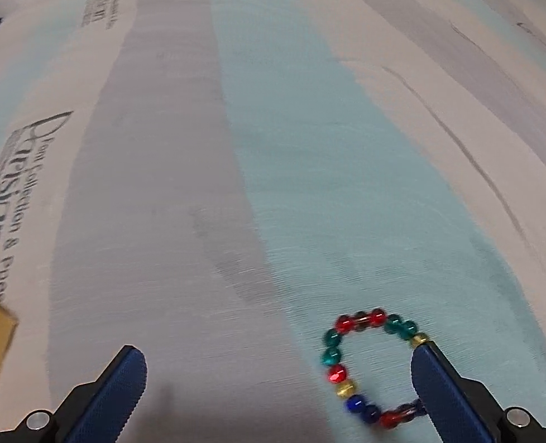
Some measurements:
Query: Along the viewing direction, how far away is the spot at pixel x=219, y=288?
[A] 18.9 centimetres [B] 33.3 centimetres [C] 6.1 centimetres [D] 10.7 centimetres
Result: A
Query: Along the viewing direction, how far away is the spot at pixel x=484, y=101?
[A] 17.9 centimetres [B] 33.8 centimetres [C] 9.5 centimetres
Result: B
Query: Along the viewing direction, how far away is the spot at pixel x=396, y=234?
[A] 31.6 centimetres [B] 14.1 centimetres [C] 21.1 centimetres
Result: C
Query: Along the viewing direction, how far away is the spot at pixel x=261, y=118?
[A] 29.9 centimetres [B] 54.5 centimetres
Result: A
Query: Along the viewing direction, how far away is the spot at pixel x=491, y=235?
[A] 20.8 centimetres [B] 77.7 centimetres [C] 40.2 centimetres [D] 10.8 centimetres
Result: A
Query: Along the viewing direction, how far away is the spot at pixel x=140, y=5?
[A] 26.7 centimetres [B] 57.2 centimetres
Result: B
